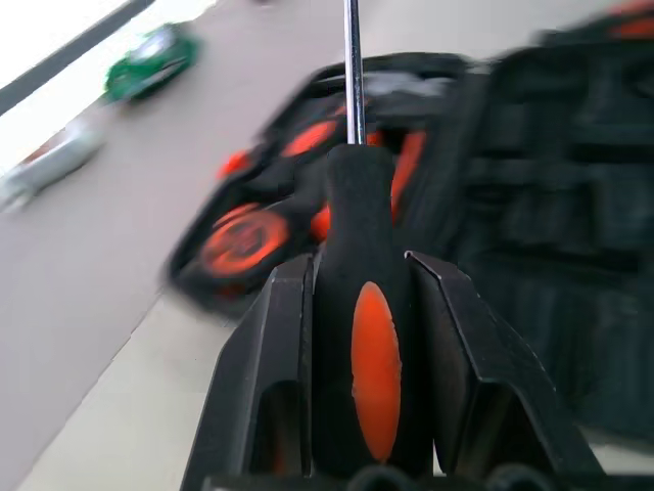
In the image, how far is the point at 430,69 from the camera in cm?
29.9

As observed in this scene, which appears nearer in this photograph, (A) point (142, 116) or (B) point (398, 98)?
(B) point (398, 98)

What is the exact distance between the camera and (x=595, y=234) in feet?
0.59

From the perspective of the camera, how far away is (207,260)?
22.2cm

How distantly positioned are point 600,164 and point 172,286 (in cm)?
23.0

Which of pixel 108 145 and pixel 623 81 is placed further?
pixel 108 145

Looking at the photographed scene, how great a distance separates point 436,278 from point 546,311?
11.5 centimetres

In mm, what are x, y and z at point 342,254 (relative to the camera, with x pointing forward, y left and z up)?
(82, -3, -2)

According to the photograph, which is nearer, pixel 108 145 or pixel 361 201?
pixel 361 201

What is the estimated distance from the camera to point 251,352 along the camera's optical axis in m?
0.06

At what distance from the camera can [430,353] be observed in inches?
2.78

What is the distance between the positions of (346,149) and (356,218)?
23 mm

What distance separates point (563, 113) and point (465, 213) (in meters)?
0.10

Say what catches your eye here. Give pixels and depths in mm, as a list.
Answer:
- black-and-orange screwdriver (352, 308): 73 mm

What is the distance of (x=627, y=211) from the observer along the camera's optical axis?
0.581 ft

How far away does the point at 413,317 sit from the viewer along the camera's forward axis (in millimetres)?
76

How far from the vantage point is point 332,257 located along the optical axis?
82 mm

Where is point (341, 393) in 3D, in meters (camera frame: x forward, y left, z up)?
(0.067, -0.003, -0.024)
